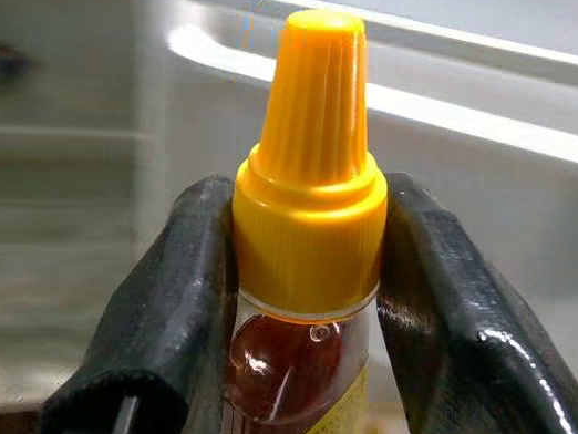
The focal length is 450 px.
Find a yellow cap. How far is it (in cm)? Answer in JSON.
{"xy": [309, 207], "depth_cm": 7.1}
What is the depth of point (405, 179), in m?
0.089
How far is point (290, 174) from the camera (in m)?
0.071
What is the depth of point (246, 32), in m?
0.281
